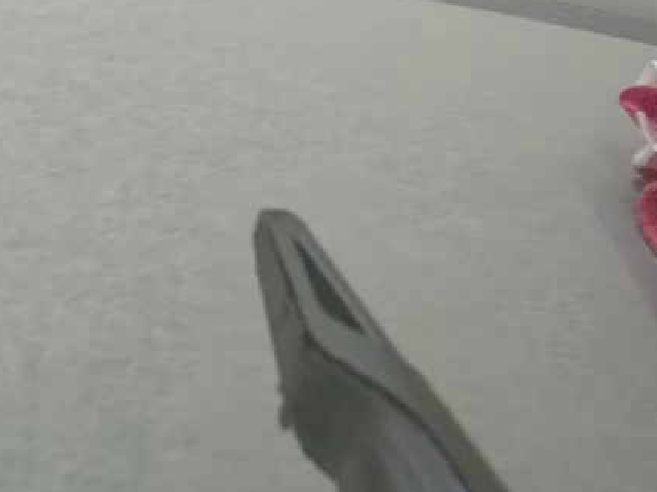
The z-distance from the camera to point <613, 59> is 17.1 inches.
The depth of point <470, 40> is 15.6 inches.
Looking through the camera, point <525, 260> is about 10.5 inches away.
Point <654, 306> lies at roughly 10.7 inches from the camera.
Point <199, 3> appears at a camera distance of 13.4 inches.
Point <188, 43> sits 12.0 inches from the camera.
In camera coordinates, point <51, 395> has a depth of 6.7 inches.
